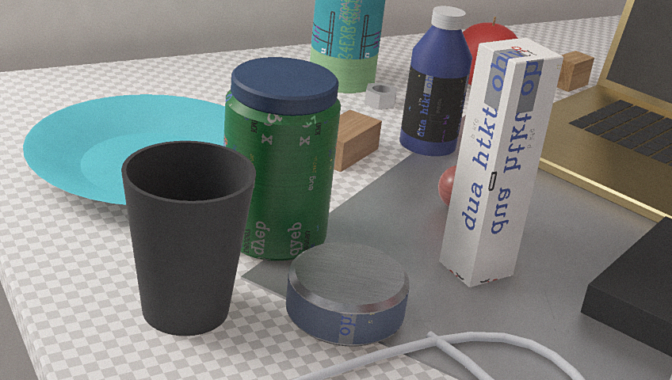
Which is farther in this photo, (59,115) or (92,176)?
(59,115)

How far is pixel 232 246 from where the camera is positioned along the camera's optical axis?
598mm

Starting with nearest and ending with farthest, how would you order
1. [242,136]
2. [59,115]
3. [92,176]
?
[242,136]
[92,176]
[59,115]

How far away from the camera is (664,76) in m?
1.028

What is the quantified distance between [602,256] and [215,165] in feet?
1.108

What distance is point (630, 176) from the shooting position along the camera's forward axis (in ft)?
2.866

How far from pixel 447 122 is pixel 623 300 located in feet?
0.921

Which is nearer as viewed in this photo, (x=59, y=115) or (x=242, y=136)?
(x=242, y=136)

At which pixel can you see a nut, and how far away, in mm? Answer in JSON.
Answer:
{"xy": [380, 96], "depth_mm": 979}

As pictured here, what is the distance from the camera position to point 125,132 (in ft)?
2.848

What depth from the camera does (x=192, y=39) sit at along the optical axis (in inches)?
43.77

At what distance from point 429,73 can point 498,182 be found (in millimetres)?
223

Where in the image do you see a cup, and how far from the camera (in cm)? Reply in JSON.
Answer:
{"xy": [187, 233], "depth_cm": 57.0}

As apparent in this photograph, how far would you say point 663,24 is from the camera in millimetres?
1024

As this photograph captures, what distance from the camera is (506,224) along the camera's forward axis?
27.12 inches

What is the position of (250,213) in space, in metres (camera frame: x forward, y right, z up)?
(0.684, -0.063, -0.017)

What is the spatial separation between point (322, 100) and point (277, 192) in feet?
0.247

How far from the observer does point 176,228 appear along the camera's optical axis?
56.8cm

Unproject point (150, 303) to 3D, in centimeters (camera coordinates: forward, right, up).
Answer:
(61.3, -12.3, -7.6)
